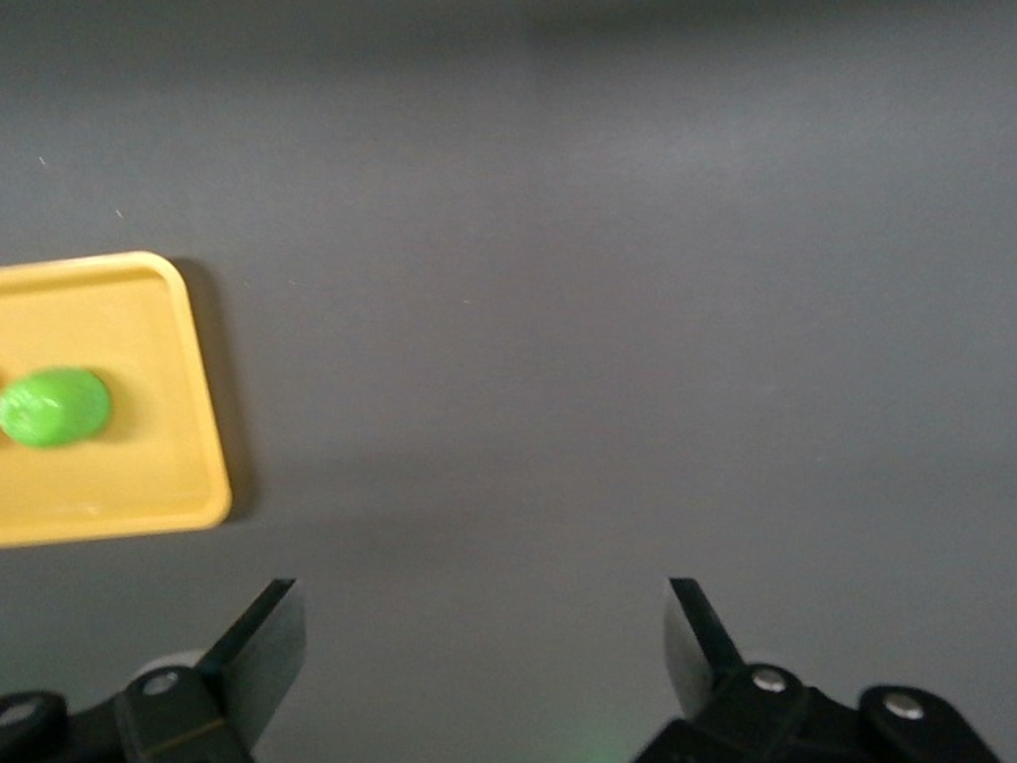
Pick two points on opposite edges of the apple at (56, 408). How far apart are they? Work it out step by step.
Physical size ≈ 7.1 cm
Edges: (56, 369), (56, 445)
Apparent size = 445 − 369 = 76 px
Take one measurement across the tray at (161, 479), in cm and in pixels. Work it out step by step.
Physical size ≈ 26.7 cm
Edges: (90, 258), (116, 535)
Apparent size = √((116 − 90)² + (535 − 258)²) = 278 px
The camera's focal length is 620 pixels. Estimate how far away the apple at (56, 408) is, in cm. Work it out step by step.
Depth = focal length × physical size / apparent size = 620 × 7.1 / 76 = 57.9 cm
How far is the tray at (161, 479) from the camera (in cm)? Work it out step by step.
Depth = focal length × physical size / apparent size = 620 × 26.7 / 278 = 59.5 cm
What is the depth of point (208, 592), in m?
0.636
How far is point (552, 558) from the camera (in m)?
0.612
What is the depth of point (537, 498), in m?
0.600
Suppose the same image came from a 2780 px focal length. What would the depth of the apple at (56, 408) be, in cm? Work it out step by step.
Depth = focal length × physical size / apparent size = 2780 × 7.1 / 76 = 259.7 cm
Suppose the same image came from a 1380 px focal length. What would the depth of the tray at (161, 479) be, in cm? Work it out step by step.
Depth = focal length × physical size / apparent size = 1380 × 26.7 / 278 = 132.5 cm
